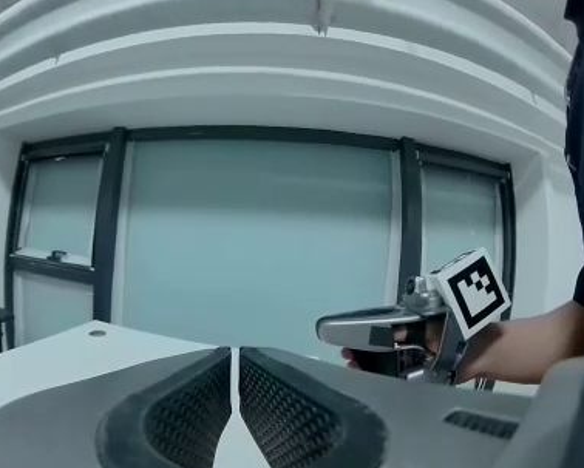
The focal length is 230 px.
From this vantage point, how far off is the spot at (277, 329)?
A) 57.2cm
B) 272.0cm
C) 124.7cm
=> C)
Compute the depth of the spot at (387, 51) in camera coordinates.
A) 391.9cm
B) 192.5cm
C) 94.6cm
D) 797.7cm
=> C)
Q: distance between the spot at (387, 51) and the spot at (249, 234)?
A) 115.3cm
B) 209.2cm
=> A)
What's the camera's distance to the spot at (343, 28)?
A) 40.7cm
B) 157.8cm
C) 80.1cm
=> C)
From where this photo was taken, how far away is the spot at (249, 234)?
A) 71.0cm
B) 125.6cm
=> B)
